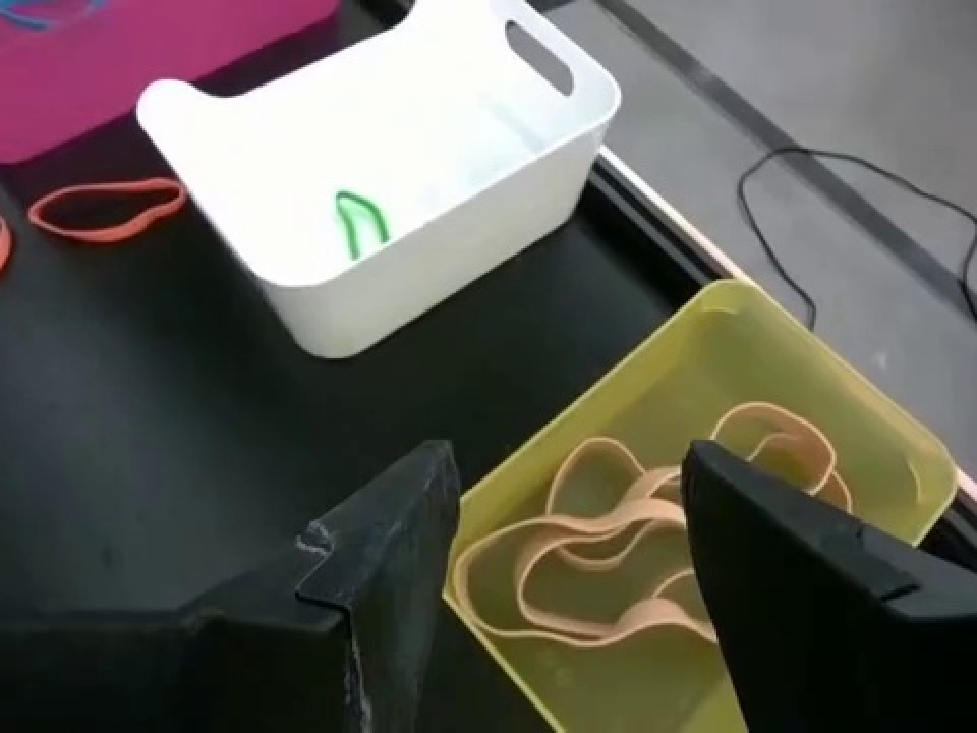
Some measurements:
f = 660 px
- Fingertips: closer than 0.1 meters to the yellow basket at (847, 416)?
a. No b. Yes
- a
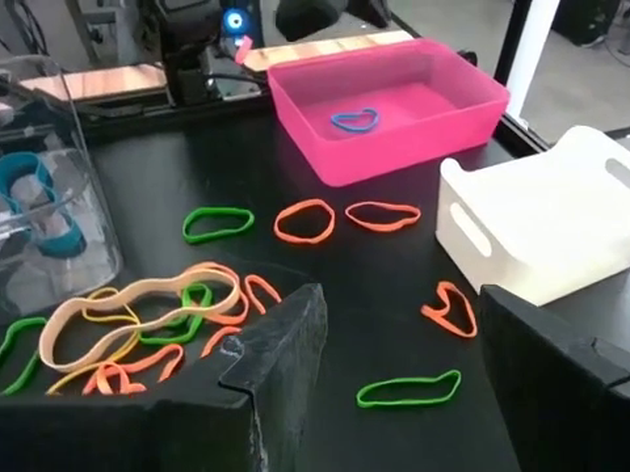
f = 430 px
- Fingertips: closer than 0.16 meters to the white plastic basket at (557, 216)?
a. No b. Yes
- a
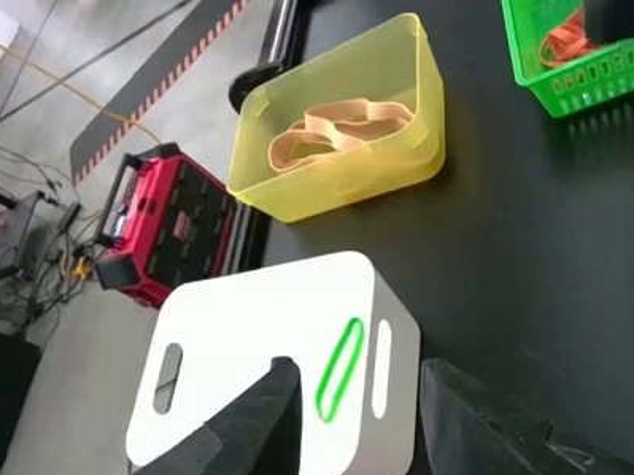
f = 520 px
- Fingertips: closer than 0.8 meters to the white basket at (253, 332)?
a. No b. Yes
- b
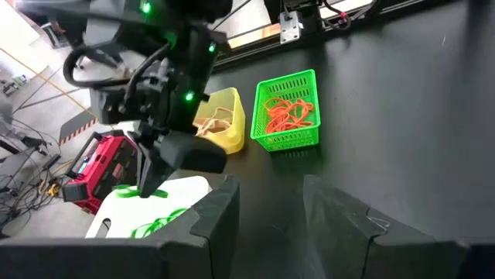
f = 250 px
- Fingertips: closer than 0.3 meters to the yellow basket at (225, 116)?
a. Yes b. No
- b
